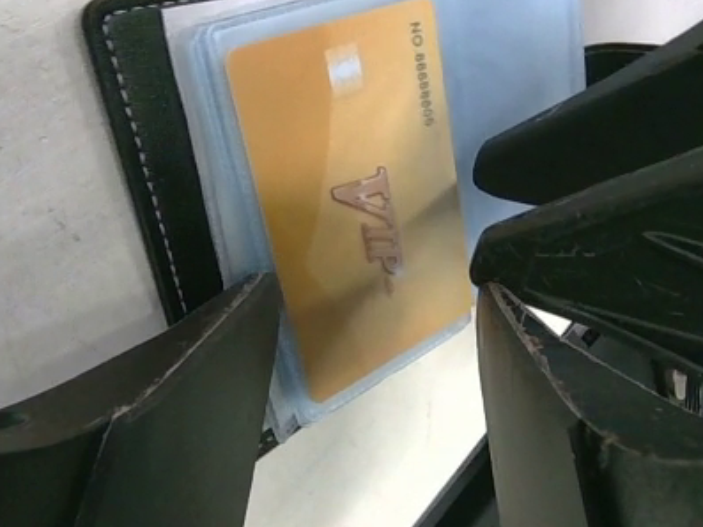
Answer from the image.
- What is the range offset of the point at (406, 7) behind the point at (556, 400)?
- 7.6 centimetres
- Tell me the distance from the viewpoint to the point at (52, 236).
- 12.7 centimetres
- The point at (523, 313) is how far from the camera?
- 11.8 centimetres
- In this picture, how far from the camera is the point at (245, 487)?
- 13.1 centimetres
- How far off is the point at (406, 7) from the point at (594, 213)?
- 6.6 centimetres
